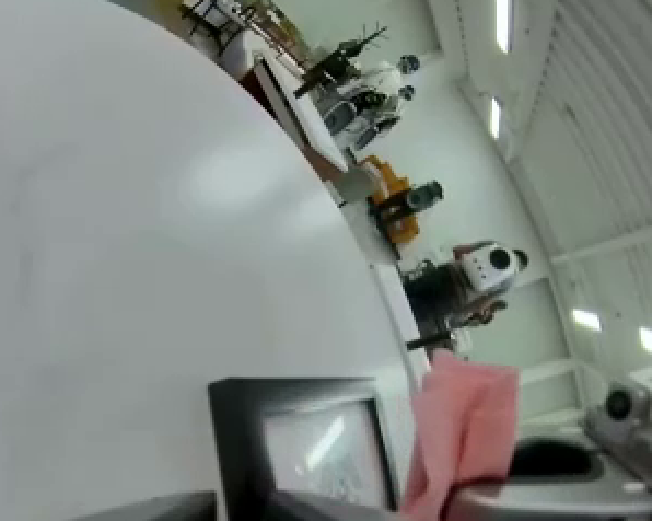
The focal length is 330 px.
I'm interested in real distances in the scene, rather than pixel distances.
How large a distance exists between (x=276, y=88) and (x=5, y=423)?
172.7 centimetres

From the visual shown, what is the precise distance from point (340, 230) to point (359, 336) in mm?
129

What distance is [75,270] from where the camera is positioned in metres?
0.10

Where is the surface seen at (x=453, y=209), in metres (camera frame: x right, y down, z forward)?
(2.262, -0.933, 6.001)

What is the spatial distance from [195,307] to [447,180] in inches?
254.95

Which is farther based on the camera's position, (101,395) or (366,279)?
(366,279)

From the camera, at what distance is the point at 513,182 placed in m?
5.68

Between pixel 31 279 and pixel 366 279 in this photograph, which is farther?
pixel 366 279

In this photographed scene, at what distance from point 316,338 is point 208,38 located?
428.5cm

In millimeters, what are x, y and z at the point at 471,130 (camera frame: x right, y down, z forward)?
(2609, -2324, 5883)

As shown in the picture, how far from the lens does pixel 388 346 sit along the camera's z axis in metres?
0.38

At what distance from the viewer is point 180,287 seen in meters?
0.14

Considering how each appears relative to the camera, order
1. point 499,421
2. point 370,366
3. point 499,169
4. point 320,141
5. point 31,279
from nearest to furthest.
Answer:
point 31,279 < point 499,421 < point 370,366 < point 320,141 < point 499,169

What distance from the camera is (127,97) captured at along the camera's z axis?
16.1 centimetres

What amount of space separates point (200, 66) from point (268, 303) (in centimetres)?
21.9

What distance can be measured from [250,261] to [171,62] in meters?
0.17

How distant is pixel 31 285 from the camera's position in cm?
7.9

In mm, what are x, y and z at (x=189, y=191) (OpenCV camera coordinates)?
(-75, -41, 176)

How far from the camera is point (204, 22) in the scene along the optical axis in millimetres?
3365

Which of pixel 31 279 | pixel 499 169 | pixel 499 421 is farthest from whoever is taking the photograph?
pixel 499 169

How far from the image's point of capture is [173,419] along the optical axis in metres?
0.11

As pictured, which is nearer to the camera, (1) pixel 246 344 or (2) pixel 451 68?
(1) pixel 246 344

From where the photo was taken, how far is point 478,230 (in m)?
5.91
